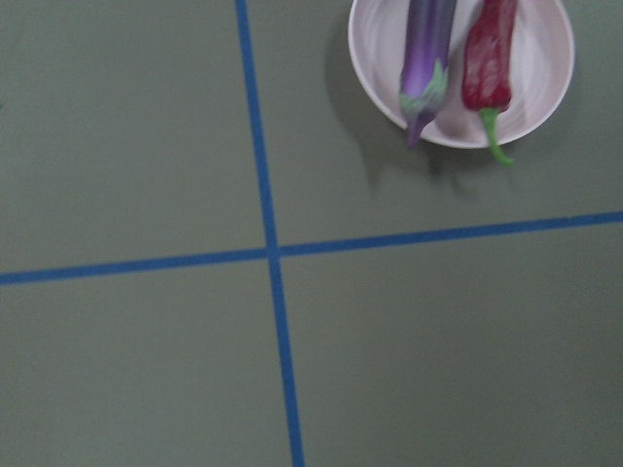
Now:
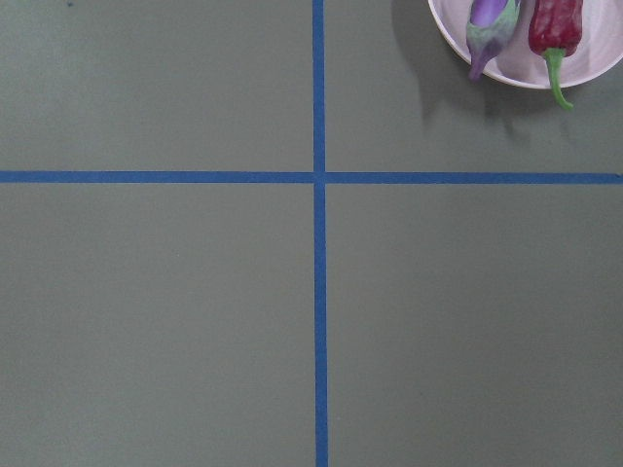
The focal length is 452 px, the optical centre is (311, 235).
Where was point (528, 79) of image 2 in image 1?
[467, 137]
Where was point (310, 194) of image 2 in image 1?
[265, 270]
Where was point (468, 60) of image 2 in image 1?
[405, 128]
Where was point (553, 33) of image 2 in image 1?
[484, 94]
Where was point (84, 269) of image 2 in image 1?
[40, 373]
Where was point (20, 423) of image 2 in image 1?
out of view
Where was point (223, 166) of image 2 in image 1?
[174, 253]
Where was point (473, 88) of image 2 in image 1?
[416, 148]
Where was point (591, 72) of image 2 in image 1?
[528, 124]
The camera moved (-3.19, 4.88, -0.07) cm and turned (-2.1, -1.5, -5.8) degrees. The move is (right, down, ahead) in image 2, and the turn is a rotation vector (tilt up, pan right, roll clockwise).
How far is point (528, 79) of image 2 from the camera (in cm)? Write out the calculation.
Same point in image 1: (467, 137)
Lens distortion: small
Corrected for the turn = (467, 137) rotated by (2.1, 1.5, 5.8) degrees = (492, 136)
Shift in y = 136 - 79 = 57 px
Pixels from centre = 136 - 235 = -99 px
Depth = (focal length * move down - pixels from centre * move ahead) / shift = (452 * 4.88 - (-99) * (-0.07)) / 57 = (2205.76 - 6.93) / 57 = 2198.83 / 57 = 38.6 cm
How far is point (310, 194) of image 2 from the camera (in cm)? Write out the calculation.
Same point in image 1: (265, 270)
Lens distortion: small
Corrected for the turn = (265, 270) rotated by (2.1, 1.5, 5.8) degrees = (275, 249)
Shift in y = 249 - 194 = 55 px
Pixels from centre = 249 - 235 = 14 px
Depth = (focal length * move down - pixels from centre * move ahead) / shift = (452 * 4.88 - 14 * (-0.07)) / 55 = (2205.76 - (-0.98)) / 55 = 2206.74 / 55 = 40.1 cm
